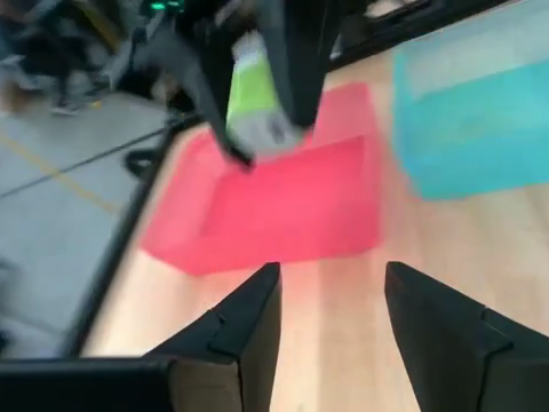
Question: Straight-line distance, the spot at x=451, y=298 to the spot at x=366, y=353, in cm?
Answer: Roughly 22.5 centimetres

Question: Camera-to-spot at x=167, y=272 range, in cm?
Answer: Roughly 46.0 centimetres

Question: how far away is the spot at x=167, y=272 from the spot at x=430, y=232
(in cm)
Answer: Roughly 30.8 centimetres

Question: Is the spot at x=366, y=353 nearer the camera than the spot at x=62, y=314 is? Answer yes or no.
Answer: Yes

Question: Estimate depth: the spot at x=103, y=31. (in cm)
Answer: Roughly 402.7 centimetres

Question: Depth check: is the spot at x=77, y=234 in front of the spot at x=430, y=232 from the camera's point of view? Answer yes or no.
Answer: No

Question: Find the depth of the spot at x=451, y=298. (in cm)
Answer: Roughly 7.7 centimetres

